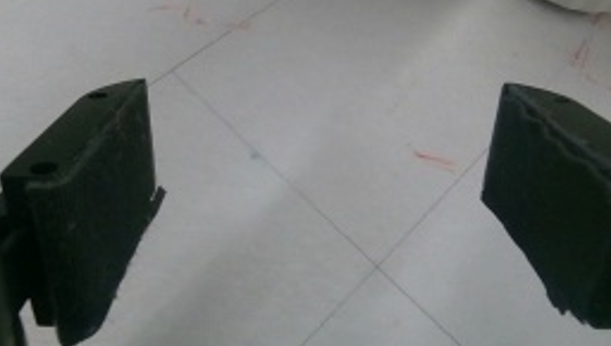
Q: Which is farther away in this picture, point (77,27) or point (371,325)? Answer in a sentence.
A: Point (77,27) is deeper.
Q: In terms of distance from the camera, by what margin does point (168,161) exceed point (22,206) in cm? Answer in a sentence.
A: Point (168,161) is farther by 8.3 cm.
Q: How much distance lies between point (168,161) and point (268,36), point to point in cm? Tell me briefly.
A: Close to 6.0 cm.
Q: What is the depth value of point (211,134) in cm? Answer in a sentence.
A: I'd say 16.4 cm.
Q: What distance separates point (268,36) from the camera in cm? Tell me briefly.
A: Close to 18.5 cm.
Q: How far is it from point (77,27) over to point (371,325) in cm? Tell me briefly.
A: About 13.9 cm, straight-line.
